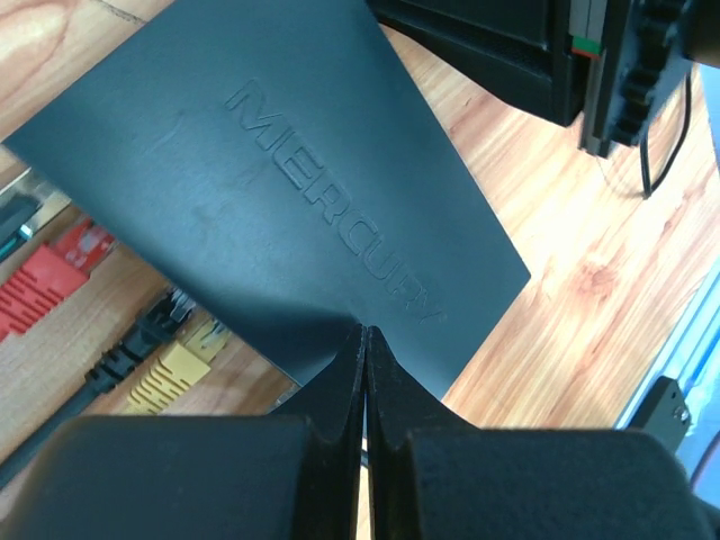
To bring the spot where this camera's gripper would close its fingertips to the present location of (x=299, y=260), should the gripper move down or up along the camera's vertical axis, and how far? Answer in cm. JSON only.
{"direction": "up", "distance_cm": 2.4}

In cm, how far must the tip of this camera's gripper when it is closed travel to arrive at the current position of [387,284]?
1.9

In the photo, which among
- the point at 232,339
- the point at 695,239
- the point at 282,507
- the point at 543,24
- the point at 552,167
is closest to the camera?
the point at 282,507

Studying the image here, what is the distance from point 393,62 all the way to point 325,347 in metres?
0.094

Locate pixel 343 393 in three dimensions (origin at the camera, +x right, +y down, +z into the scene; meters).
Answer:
(-0.005, 0.024, 0.087)

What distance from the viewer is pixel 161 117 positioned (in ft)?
0.354

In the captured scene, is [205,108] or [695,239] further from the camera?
[695,239]

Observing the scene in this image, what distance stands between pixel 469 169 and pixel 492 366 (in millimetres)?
104

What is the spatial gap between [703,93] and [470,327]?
0.266 metres

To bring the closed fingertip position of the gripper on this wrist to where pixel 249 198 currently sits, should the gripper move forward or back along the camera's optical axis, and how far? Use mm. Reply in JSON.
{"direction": "back", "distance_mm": 27}

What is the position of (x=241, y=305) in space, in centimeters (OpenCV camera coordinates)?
(-3.6, 0.9, 12.6)

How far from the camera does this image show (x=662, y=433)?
0.339 m

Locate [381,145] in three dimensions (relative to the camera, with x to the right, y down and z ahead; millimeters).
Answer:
(5, -41, 142)

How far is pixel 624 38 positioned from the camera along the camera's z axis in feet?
0.300

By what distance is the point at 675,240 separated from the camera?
1.039 ft

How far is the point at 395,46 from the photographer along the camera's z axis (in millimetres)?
168

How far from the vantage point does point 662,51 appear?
0.100 m

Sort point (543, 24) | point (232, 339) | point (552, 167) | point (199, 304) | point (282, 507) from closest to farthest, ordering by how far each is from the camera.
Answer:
point (282, 507) → point (543, 24) → point (199, 304) → point (232, 339) → point (552, 167)

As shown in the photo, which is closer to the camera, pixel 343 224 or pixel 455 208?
pixel 343 224

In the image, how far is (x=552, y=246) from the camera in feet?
0.793

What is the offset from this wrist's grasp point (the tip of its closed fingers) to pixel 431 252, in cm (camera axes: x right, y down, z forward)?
(2.4, -2.8, 1.1)

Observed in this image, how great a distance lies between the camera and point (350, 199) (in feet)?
0.457

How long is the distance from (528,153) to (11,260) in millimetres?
211

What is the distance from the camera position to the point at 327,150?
0.435 ft

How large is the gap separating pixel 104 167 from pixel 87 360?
6.2 cm

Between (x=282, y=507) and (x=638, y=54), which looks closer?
(x=282, y=507)
